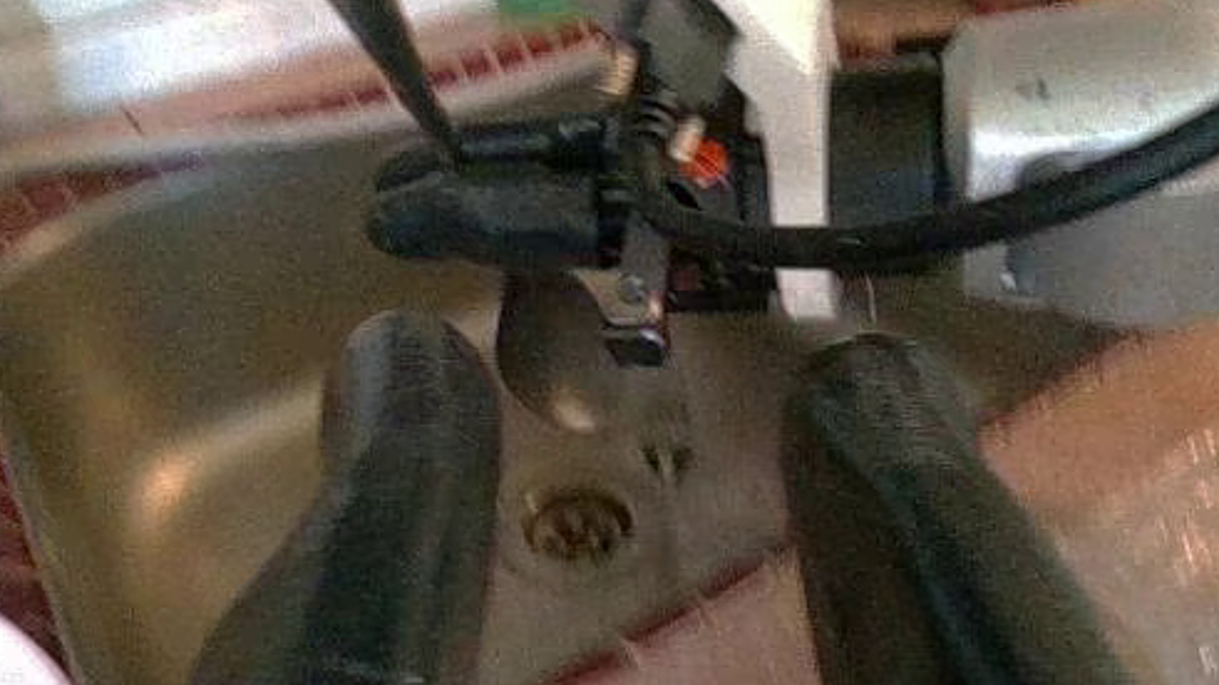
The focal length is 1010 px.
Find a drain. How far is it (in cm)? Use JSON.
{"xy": [577, 529], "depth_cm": 46.7}
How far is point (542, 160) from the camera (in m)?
0.225
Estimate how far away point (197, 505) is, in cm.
45.3
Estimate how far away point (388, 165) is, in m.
0.245
